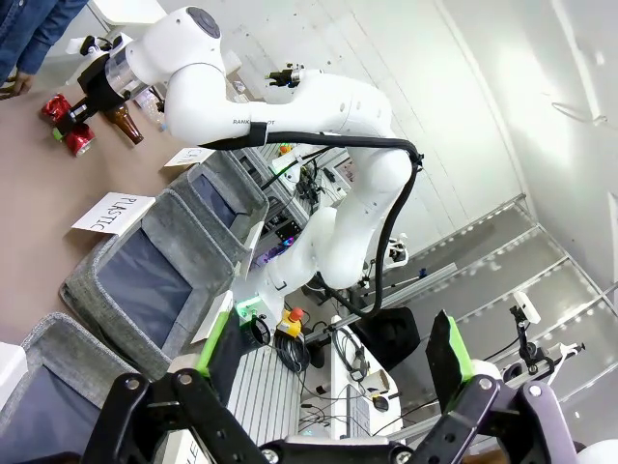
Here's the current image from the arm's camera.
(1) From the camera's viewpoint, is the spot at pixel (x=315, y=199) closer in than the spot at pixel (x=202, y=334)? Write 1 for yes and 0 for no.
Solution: 0
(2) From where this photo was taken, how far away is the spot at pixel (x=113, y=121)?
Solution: 0.68m
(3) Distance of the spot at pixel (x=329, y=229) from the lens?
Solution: 0.92m
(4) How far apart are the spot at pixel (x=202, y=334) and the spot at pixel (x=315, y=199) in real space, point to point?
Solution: 1.83m
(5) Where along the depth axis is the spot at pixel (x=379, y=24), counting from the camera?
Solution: 2.77m
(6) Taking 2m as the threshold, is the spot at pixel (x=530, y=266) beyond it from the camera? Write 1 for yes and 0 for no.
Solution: 1
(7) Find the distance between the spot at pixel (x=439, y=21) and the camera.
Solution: 2.71m
